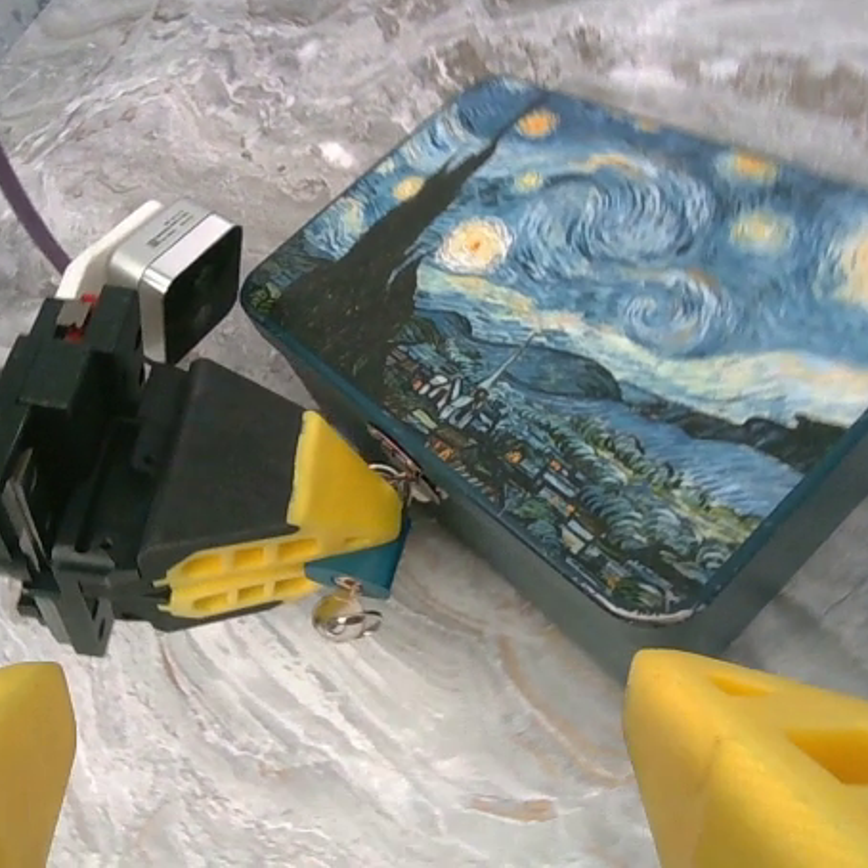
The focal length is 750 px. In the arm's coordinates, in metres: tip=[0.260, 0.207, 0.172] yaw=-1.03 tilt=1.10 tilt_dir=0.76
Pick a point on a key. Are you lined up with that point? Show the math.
Key: pixel (347, 616)
Going straight down, the gripper lands at: (565, 824)
Offset right in the picture ~ -0.055 m
Offset up in the picture ~ 0.061 m
Picture right, in the arm's axes = (cos(yaw), sin(yaw)) = (cos(-1.03), sin(-1.03)) = (0.515, -0.857)
Picture up, in the arm's axes = (-sin(yaw), cos(yaw)) = (0.857, 0.515)
Move = offset right * picture right + offset up * picture up = -0.055 * (0.515, -0.857) + 0.061 * (0.857, 0.515) = (0.024, 0.079) m
Target = tip + move = (0.260, 0.207) + (0.024, 0.079) = (0.284, 0.286) m
Length of the move = sqrt(0.024**2 + 0.079**2) = 0.083 m
Lined up (within 0.02 m)? 0.083 >= 0.02, so no
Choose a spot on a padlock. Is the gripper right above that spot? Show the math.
Padlock: pixel (373, 559)
Going straight down, the gripper lands at: (565, 824)
Offset right in the picture ~ -0.031 m
Offset up in the picture ~ 0.061 m
Picture right, in the arm's axes = (cos(yaw), sin(yaw)) = (cos(-1.03), sin(-1.03)) = (0.515, -0.857)
Picture up, in the arm's axes = (-sin(yaw), cos(yaw)) = (0.857, 0.515)
Move = offset right * picture right + offset up * picture up = -0.031 * (0.515, -0.857) + 0.061 * (0.857, 0.515) = (0.036, 0.058) m
Target = tip + move = (0.260, 0.207) + (0.036, 0.058) = (0.296, 0.265) m
Length of the move = sqrt(0.036**2 + 0.058**2) = 0.068 m
Lined up (within 0.02 m)? 0.068 >= 0.02, so no
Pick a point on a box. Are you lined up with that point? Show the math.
Box: pixel (643, 333)
Going straight down, the gripper lands at: (565, 824)
Offset right in the picture ~ 0.052 m
Offset up in the picture ~ 0.102 m
Picture right, in the arm's axes = (cos(yaw), sin(yaw)) = (cos(-1.03), sin(-1.03)) = (0.515, -0.857)
Picture up, in the arm's axes = (-sin(yaw), cos(yaw)) = (0.857, 0.515)
Move = offset right * picture right + offset up * picture up = 0.052 * (0.515, -0.857) + 0.102 * (0.857, 0.515) = (0.114, 0.008) m
Target = tip + move = (0.260, 0.207) + (0.114, 0.008) = (0.374, 0.215) m
Length of the move = sqrt(0.114**2 + 0.008**2) = 0.114 m
Lined up (within 0.02 m)? 0.114 >= 0.02, so no
